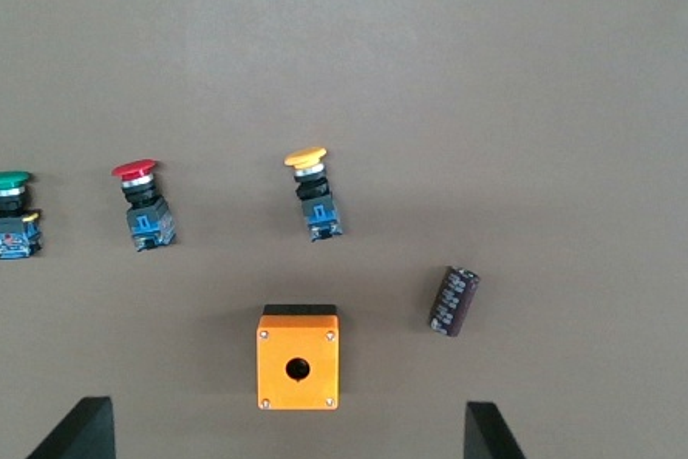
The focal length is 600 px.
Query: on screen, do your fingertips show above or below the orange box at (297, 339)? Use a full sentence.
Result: The fingertips appear below the orange box at (297, 339) in the 2D image.
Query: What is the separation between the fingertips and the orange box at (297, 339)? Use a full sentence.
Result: The distance separating the orange box from the fingertips is 373 mm.
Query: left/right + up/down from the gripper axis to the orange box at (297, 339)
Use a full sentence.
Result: The sideways and vertical offset from the gripper's axis to the orange box at (297, 339) is 19 mm left and 107 mm down.
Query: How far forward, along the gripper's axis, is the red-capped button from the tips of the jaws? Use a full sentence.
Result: For the fingertips to be even with the red-capped button, the arm must advance 374 mm.
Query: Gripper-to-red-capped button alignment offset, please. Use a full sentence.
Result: Lining the jaws up with the red-capped button requires a translation of 166 mm left and 40 mm up.
